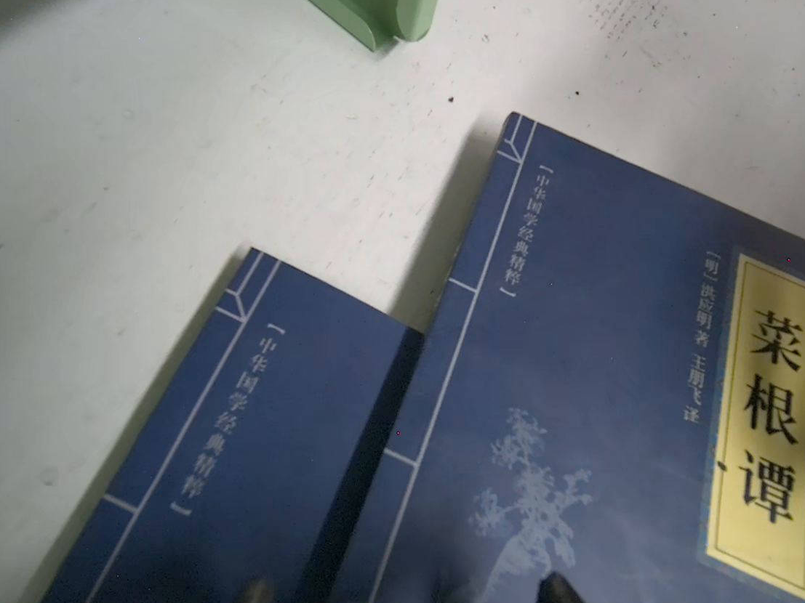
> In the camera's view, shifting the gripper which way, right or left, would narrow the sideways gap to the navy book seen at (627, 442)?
right
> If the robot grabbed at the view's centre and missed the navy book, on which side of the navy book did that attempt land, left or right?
left
